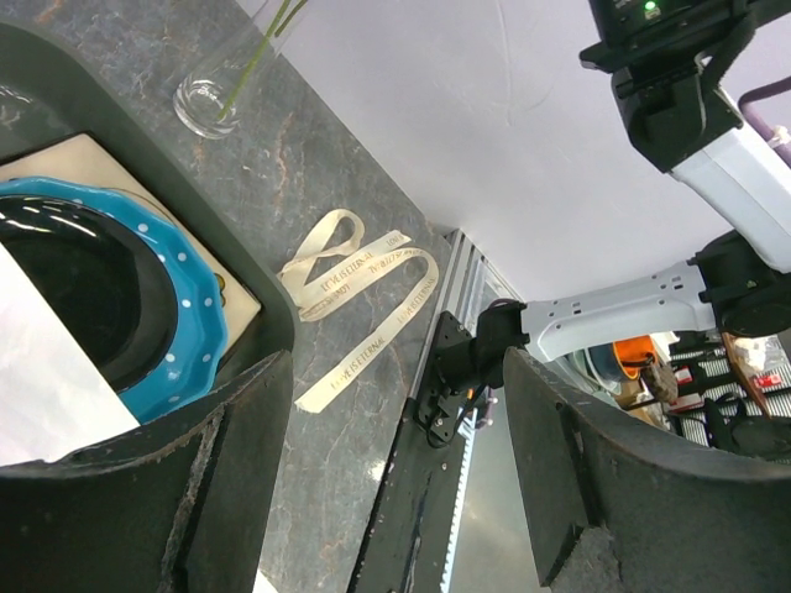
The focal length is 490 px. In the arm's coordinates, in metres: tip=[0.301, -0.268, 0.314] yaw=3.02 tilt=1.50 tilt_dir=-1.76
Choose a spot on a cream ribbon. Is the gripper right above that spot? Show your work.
Cream ribbon: at (319, 297)
Going straight down, the gripper lands at: (97, 504)
Offset right in the image ≈ 0.159 m
Offset up in the image ≈ 0.248 m
Image right, in the arm's axes = (cos(yaw), sin(yaw)) = (cos(3.02), sin(3.02)) = (-0.993, 0.121)
Image up, in the arm's axes = (-sin(yaw), cos(yaw)) = (-0.121, -0.993)
Move = offset right * image right + offset up * image up = 0.159 * (-0.993, 0.121) + 0.248 * (-0.121, -0.993) = (-0.188, -0.227) m
New position = tip + move = (0.301, -0.268) + (-0.188, -0.227) = (0.113, -0.495) m
Length of the move = sqrt((-0.188)^2 + (-0.227)^2) = 0.295 m
Lined up (within 0.02 m)? 0.295 >= 0.02, so no
